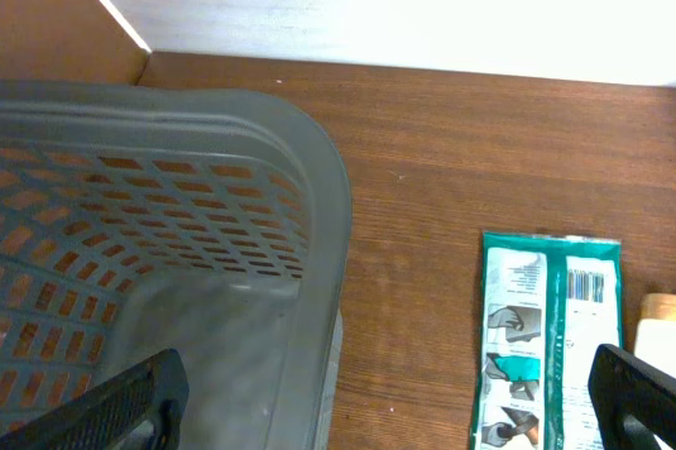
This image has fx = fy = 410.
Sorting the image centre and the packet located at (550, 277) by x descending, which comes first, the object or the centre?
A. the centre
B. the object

B. the object

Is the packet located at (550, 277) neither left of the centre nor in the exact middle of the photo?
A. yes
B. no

A. yes

